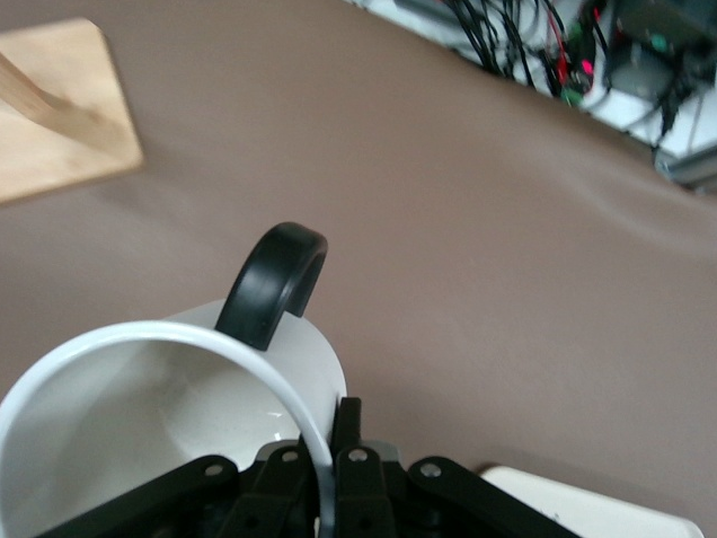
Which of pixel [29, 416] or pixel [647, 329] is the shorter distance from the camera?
Pixel [29, 416] is in front.
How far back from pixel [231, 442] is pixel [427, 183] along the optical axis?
I'd say 31.7 cm.
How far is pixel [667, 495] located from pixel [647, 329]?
That's roughly 20.2 cm.
